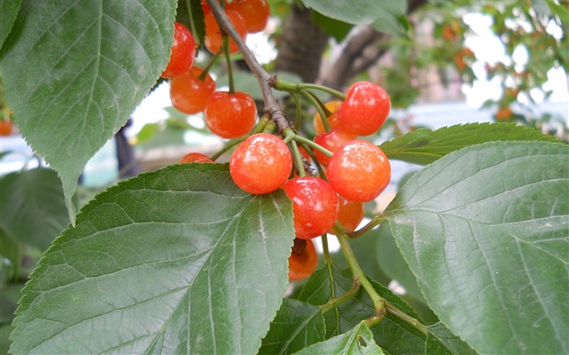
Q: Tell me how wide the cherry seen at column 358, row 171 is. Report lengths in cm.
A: 1.7 centimetres
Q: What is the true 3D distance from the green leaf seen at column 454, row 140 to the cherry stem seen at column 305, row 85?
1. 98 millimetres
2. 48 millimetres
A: 2
